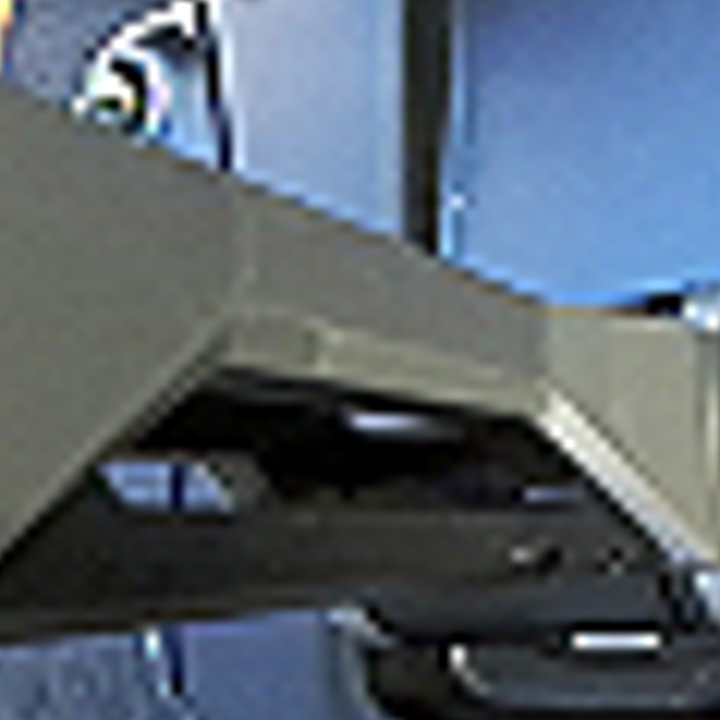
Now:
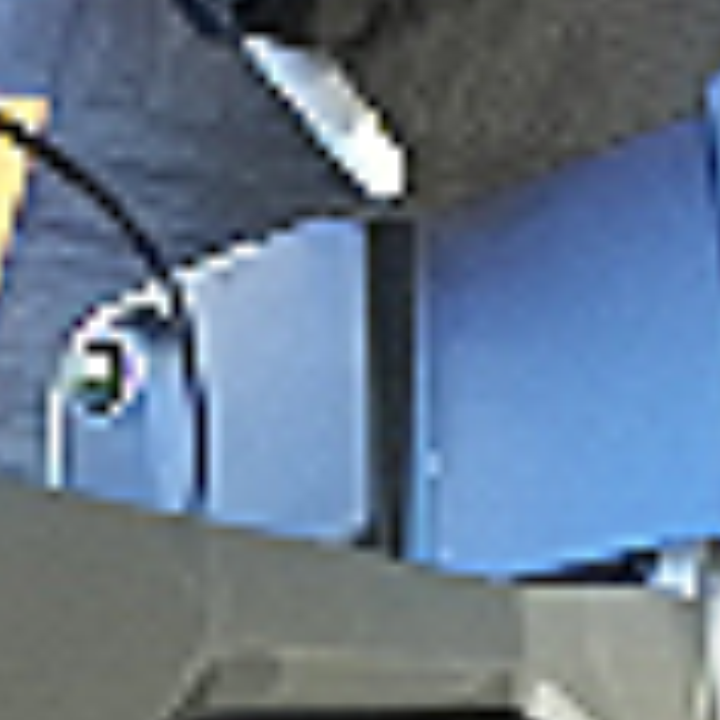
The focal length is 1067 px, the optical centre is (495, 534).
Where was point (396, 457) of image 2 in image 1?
[426, 194]
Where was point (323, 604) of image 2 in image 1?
[341, 285]
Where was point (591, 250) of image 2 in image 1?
out of view
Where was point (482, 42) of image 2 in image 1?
out of view
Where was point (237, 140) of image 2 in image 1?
out of view
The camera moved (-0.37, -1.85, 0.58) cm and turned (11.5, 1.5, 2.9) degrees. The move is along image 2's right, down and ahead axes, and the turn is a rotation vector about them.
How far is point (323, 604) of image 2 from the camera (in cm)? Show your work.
Same point in image 1: (341, 285)
Lens distortion: small
Without the rotation = (341, 285) rotated by (-11.5, -1.5, -2.9) degrees = (310, 511)
Parallax in y = 511 - 604 = -93 px
Pixels from centre = 511 - 534 = -23 px
Depth = (focal length * move down - pixels from centre * move ahead) / parallax = (1067 * (-1.85) - (-23) * 0.58) / (-93) = (-1973.95 - (-13.34)) / (-93) = -1960.61 / (-93) = 21.1 cm
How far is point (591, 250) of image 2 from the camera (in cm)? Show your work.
Same point in image 1: out of view, so can't triangulate
Depth: about 56.4 cm
